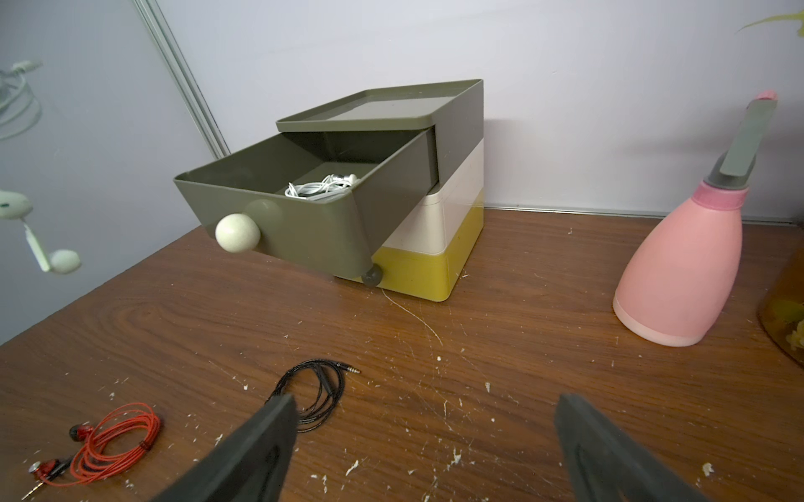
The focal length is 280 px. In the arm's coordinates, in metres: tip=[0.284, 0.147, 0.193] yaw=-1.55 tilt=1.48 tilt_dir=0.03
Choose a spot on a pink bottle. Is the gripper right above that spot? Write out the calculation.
Pink bottle: at (679, 274)
Spot straight below the gripper: below the image
Gap right in the image: about 0.226 m
Gap up in the image: about 0.153 m
Image right, in the arm's axes = (cos(yaw), sin(yaw)) = (cos(-1.55), sin(-1.55)) = (0.021, -1.000)
Image up, in the arm's axes = (-sin(yaw), cos(yaw)) = (1.000, 0.021)
Move = gap right * image right + gap up * image up = 0.226 * (0.021, -1.000) + 0.153 * (1.000, 0.021) = (0.158, -0.223) m
New position = tip + move = (0.284, 0.147) + (0.158, -0.223) = (0.442, -0.076) m
Distance to move = sqrt(0.158^2 + (-0.223)^2) = 0.273 m
Lined up (within 0.02 m)? 0.273 >= 0.02, so no
